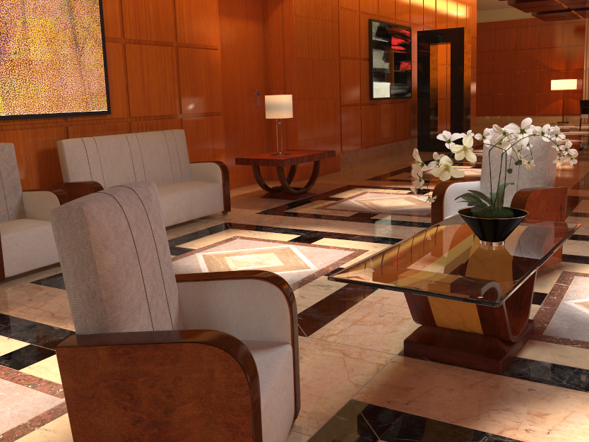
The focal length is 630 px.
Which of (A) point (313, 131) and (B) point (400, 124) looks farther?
(B) point (400, 124)

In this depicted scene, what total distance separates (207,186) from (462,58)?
7856 millimetres

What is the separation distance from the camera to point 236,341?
1772 millimetres

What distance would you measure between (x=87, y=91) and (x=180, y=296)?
4.18m

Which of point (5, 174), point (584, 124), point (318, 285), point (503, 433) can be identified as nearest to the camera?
point (503, 433)

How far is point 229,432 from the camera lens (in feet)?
5.71

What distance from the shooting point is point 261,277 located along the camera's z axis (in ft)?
7.62

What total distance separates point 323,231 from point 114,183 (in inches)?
79.3

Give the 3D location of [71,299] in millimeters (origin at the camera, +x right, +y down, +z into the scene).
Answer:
(-656, 231, 1856)

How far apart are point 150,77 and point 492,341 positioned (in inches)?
196

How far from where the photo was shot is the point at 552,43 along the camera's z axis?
72.1 feet

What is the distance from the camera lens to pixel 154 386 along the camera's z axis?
1753mm

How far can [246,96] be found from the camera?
883 cm

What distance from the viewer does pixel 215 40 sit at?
7560 mm

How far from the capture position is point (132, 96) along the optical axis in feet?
21.3

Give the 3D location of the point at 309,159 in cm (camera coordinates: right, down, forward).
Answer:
(19, -75, 761)

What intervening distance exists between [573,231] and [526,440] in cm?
143

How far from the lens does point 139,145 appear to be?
20.3ft

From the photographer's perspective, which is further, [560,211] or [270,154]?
[270,154]

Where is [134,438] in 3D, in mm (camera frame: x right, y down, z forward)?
(-452, 612, 1796)

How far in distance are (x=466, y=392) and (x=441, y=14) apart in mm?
13340

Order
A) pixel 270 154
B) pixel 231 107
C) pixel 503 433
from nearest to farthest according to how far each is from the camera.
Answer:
pixel 503 433 < pixel 270 154 < pixel 231 107
